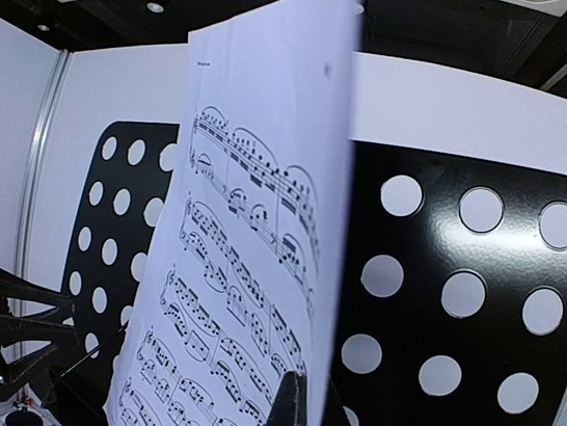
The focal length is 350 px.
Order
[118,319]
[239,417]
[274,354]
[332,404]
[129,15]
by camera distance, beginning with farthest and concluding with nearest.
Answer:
[129,15] > [118,319] > [239,417] > [274,354] > [332,404]

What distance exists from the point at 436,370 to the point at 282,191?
115 millimetres

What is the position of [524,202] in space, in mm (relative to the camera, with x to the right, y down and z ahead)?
(114, -5, 141)

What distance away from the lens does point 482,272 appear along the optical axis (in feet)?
0.48

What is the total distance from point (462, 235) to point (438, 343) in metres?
0.05

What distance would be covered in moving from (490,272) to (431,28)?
366.3 cm

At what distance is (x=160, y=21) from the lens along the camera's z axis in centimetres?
324.0

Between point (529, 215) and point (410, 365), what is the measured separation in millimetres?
92

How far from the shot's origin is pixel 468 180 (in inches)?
6.04

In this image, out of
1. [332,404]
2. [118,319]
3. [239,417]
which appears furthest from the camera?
[118,319]

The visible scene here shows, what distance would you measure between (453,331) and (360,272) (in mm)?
55

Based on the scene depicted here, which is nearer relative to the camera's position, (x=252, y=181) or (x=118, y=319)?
(x=252, y=181)

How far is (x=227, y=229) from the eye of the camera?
15.9 centimetres

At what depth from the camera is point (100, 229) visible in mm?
281

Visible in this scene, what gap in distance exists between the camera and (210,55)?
0.16 m

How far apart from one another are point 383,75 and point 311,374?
543 mm

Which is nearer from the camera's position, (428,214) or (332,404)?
(332,404)

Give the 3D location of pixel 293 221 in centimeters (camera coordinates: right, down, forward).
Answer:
(0.3, 0.3, 11.8)

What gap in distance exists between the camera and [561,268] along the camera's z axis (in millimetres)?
130

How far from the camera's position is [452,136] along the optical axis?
505 millimetres

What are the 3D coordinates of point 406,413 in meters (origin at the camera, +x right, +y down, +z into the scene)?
(0.061, 0.102, 0.152)

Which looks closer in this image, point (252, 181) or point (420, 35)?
point (252, 181)

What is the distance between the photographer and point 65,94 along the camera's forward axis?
729 mm
